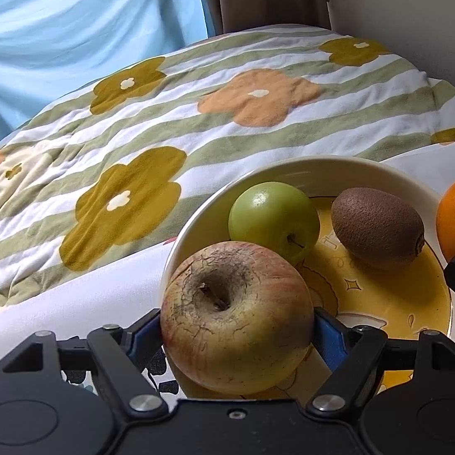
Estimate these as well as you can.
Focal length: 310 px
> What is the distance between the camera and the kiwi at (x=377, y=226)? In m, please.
0.173m.
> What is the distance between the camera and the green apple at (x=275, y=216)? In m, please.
0.174m.
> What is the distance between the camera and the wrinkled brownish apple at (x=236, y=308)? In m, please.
0.119m.
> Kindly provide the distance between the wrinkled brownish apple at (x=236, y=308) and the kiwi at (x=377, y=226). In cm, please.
10.6cm.
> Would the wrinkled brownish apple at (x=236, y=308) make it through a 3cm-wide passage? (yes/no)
No.
